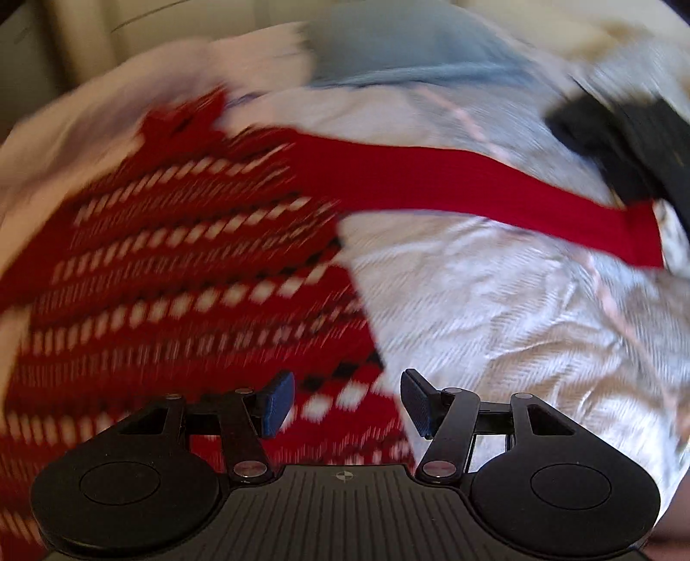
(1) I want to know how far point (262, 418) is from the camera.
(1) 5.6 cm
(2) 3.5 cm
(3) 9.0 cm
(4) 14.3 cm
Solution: (3) 9.0 cm
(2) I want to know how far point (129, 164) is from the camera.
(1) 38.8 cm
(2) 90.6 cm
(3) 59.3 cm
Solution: (1) 38.8 cm
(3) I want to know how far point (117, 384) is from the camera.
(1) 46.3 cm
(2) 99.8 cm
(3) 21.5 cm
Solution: (3) 21.5 cm
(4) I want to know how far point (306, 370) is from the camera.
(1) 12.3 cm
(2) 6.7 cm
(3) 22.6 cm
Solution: (3) 22.6 cm
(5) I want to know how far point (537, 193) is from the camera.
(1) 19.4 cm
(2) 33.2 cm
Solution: (2) 33.2 cm
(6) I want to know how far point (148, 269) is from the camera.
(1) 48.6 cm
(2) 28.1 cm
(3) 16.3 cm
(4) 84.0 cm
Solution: (2) 28.1 cm
